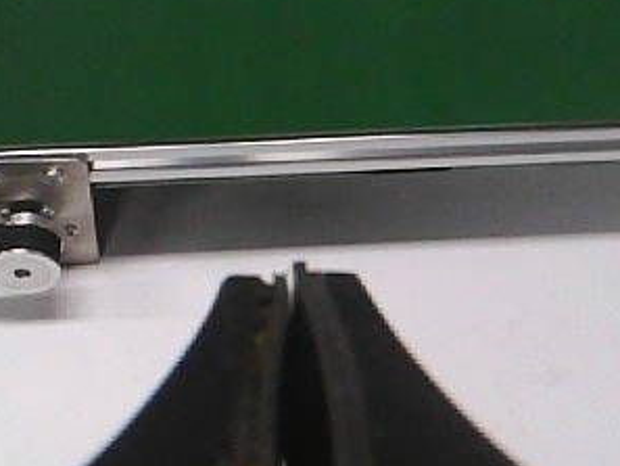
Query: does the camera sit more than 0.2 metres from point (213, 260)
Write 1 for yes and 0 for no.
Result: 1
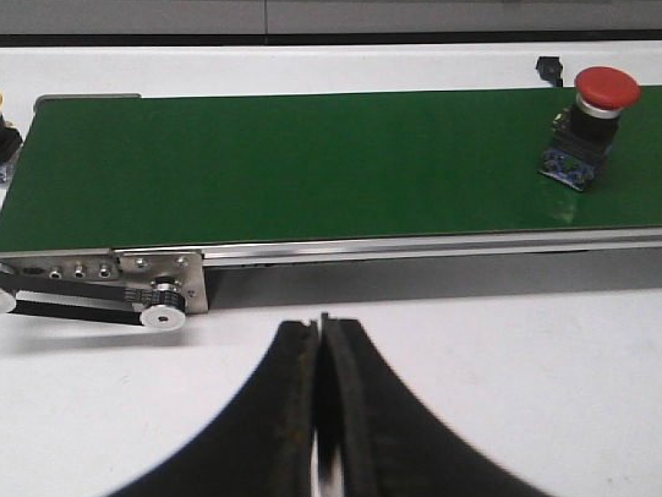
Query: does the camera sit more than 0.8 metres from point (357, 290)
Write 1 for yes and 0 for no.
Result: 0
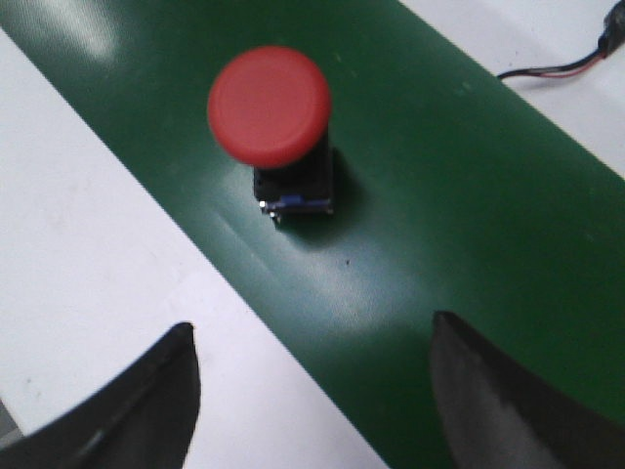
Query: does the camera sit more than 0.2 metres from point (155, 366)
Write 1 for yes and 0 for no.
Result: 0
